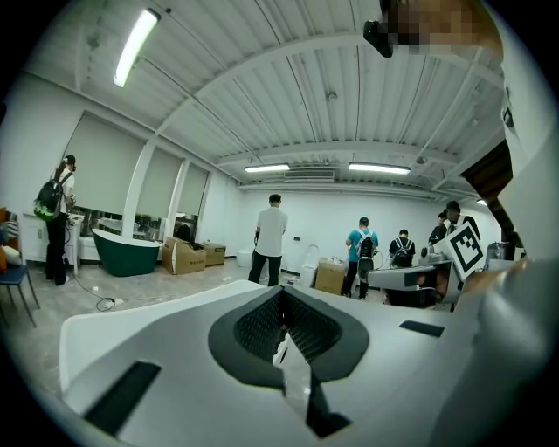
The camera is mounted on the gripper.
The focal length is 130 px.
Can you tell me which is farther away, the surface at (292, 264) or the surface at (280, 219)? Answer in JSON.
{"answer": "surface at (292, 264)"}

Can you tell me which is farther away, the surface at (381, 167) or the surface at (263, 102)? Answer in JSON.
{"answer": "surface at (381, 167)"}

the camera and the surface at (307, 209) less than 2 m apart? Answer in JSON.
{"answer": false}

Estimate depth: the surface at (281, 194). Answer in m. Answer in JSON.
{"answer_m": 3.96}

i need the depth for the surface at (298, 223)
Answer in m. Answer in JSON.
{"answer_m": 3.65}

